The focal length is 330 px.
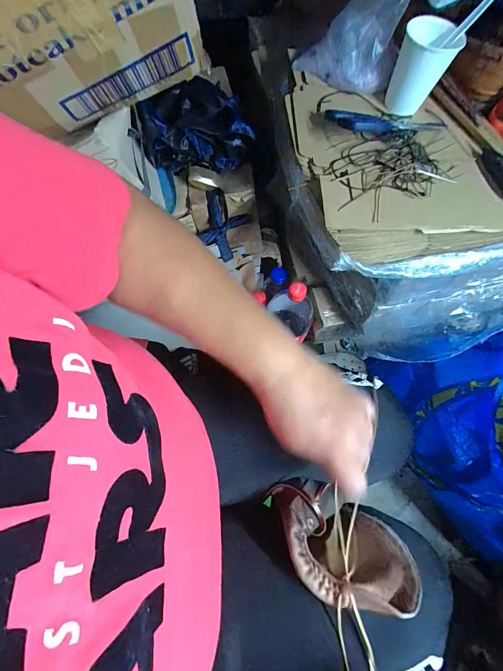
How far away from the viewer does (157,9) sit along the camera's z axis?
314 millimetres

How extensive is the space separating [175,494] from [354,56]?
56.2cm

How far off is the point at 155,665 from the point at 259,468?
183mm

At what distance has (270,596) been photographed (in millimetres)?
278

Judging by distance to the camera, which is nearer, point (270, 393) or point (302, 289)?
point (270, 393)

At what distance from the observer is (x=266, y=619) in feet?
0.891

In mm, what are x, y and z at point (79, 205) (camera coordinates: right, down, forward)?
(-122, -92, 232)

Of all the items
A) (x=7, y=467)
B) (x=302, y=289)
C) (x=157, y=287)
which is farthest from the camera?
(x=302, y=289)

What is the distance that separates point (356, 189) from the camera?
417 mm

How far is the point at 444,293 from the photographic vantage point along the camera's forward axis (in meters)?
0.485

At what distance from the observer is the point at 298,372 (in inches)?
10.38

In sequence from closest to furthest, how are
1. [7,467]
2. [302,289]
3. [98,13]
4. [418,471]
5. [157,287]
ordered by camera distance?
[7,467] → [157,287] → [98,13] → [302,289] → [418,471]

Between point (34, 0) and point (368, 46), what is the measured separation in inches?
15.16

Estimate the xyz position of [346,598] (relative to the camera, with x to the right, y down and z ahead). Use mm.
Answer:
(78, 214, 266)

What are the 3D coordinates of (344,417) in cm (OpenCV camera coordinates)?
(7.4, 6.6, 26.2)

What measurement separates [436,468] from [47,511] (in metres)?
0.632

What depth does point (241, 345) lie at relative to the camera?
26.7 centimetres

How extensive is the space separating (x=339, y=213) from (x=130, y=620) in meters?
0.415

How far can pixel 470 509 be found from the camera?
0.568m

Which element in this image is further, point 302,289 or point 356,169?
point 302,289

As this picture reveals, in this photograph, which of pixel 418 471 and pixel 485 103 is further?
pixel 418 471

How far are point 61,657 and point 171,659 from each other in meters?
0.077

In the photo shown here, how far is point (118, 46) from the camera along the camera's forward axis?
331 millimetres
